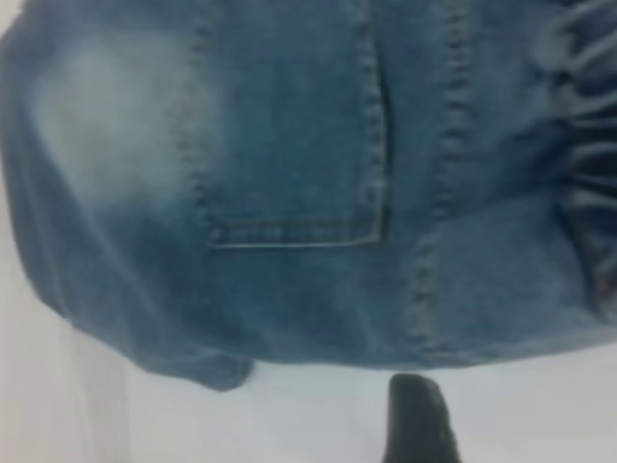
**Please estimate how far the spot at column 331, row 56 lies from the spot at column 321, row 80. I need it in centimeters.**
1.0 centimeters.

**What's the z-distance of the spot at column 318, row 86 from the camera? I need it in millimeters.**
282 millimeters.

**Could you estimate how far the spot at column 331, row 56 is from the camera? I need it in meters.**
0.276 meters.

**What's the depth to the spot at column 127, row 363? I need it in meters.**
0.531 meters.

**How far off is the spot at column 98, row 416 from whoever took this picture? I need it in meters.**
0.586 meters.

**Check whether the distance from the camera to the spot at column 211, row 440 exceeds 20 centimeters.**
Yep.

